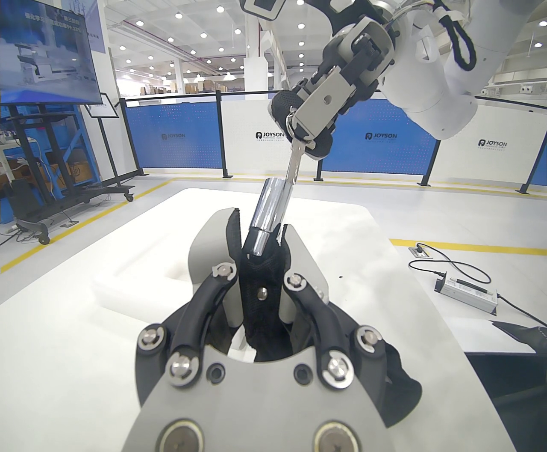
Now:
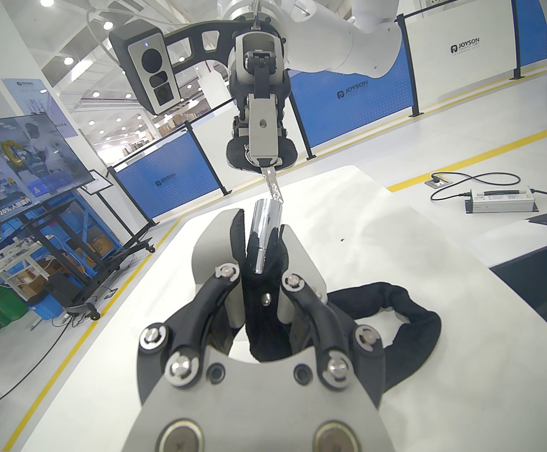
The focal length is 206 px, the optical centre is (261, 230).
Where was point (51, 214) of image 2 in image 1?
[43, 118]
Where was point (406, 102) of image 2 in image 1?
[420, 169]
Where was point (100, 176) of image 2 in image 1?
[109, 103]
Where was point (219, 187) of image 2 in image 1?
[221, 167]
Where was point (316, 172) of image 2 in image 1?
[317, 196]
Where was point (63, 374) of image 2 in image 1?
out of view
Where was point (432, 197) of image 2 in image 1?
[410, 264]
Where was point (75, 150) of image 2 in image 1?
[96, 66]
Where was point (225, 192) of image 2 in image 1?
[226, 175]
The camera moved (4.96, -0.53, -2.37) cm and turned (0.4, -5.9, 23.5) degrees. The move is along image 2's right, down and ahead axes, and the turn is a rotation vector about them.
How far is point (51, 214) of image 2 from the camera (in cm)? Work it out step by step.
In image 1: (43, 118)
Lens distortion: too large to triangulate
Estimated depth ≈ 186.0 cm
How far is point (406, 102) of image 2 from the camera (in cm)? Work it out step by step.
In image 1: (420, 169)
Lens distortion: too large to triangulate
Estimated depth ≈ 250.4 cm
